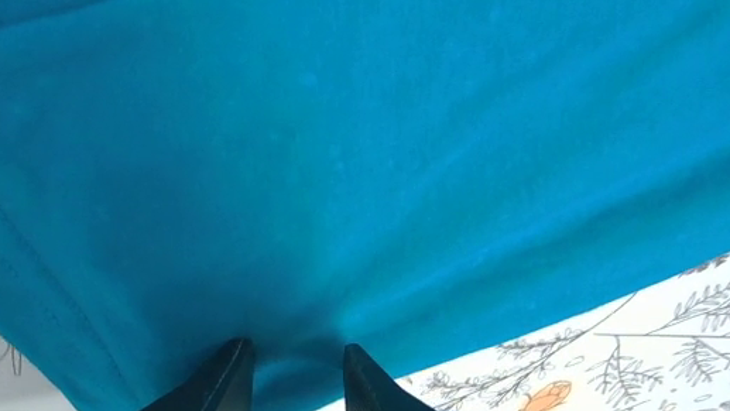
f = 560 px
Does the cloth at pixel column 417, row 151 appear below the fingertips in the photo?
no

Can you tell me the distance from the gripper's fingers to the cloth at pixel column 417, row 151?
0.06 meters

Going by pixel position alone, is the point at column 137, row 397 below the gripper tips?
yes

